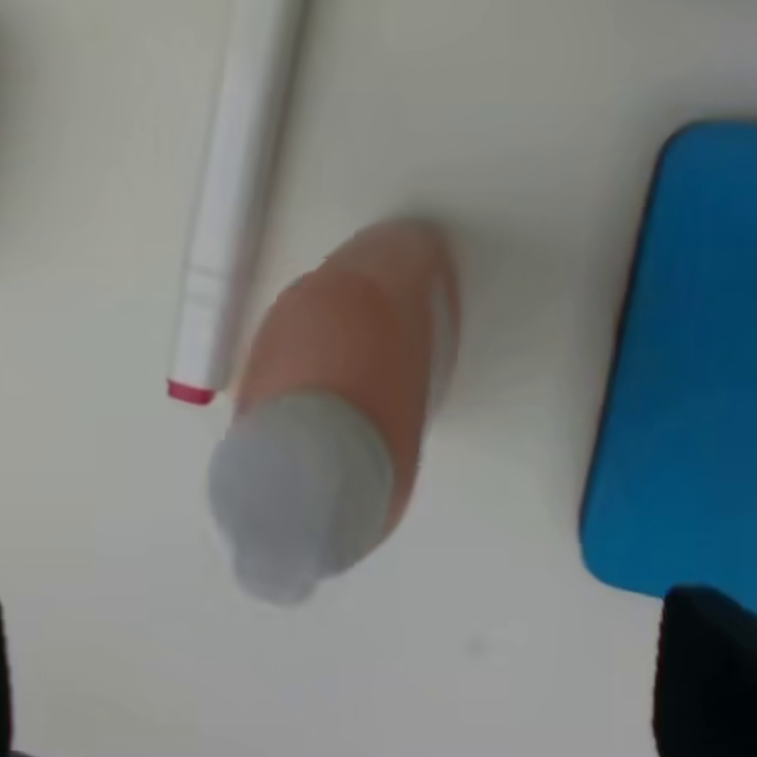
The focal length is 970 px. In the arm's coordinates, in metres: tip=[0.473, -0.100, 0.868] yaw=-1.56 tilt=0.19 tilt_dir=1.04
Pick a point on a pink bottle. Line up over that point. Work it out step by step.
Pink bottle: at (343, 380)
Going straight down, the gripper lands at: (359, 559)
Gap right in the picture ≈ -0.005 m
Gap up in the picture ≈ 0.020 m
Picture right, in the arm's axes = (cos(yaw), sin(yaw)) = (cos(-1.56), sin(-1.56)) = (0.011, -1.000)
Picture up, in the arm's axes = (-sin(yaw), cos(yaw)) = (1.000, 0.011)
Move = gap right × picture right + gap up × picture up = -0.005 × (0.011, -1.000) + 0.020 × (1.000, 0.011) = (0.020, 0.005) m
New position = tip + move = (0.473, -0.100) + (0.020, 0.005) = (0.493, -0.095) m
Length of the move = √(0.020² + 0.005²) = 0.021 m
Lined up already (within 0.02 m)? 0.021 ≥ 0.02, so no
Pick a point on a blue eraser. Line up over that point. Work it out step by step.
Blue eraser: at (706, 439)
Going straight down, the gripper lands at: (359, 559)
Gap right in the picture ≈ 0.068 m
Gap up in the picture ≈ -0.010 m (measured parallel to the ground, though from here the point appears above the landing spot)
Picture right, in the arm's axes = (cos(yaw), sin(yaw)) = (cos(-1.56), sin(-1.56)) = (0.011, -1.000)
Picture up, in the arm's axes = (-sin(yaw), cos(yaw)) = (1.000, 0.011)
Move = gap right × picture right + gap up × picture up = 0.068 × (0.011, -1.000) + (-0.010) × (1.000, 0.011) = (-0.009, -0.068) m
New position = tip + move = (0.473, -0.100) + (-0.009, -0.068) = (0.464, -0.168) m
Length of the move = √((-0.009)² + (-0.068)²) = 0.069 m
Lined up already (within 0.02 m)? 0.069 ≥ 0.02, so no
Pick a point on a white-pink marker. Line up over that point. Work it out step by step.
White-pink marker: at (241, 180)
Going straight down, the gripper lands at: (359, 559)
Gap right in the picture ≈ -0.041 m
Gap up in the picture ≈ 0.045 m
Picture right, in the arm's axes = (cos(yaw), sin(yaw)) = (cos(-1.56), sin(-1.56)) = (0.011, -1.000)
Picture up, in the arm's axes = (-sin(yaw), cos(yaw)) = (1.000, 0.011)
Move = gap right × picture right + gap up × picture up = -0.041 × (0.011, -1.000) + 0.045 × (1.000, 0.011) = (0.045, 0.041) m
New position = tip + move = (0.473, -0.100) + (0.045, 0.041) = (0.518, -0.059) m
Length of the move = √(0.045² + 0.041²) = 0.061 m
Lined up already (within 0.02 m)? 0.061 ≥ 0.02, so no
